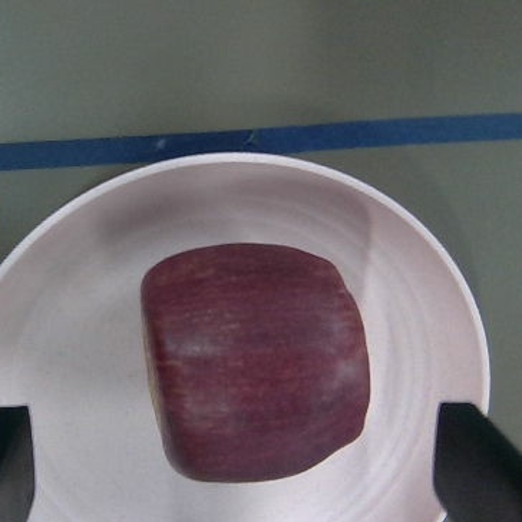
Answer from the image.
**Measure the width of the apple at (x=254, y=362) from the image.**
About 63 mm.

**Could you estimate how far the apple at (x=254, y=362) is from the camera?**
About 184 mm.

